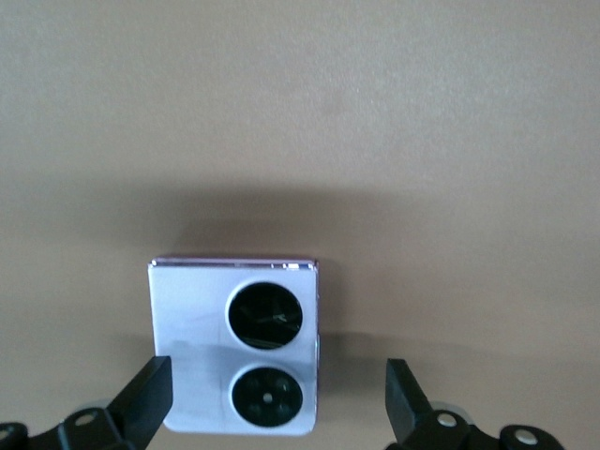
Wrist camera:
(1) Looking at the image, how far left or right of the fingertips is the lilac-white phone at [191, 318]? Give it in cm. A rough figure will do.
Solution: left by 4 centimeters
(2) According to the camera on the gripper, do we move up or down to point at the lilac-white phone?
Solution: up
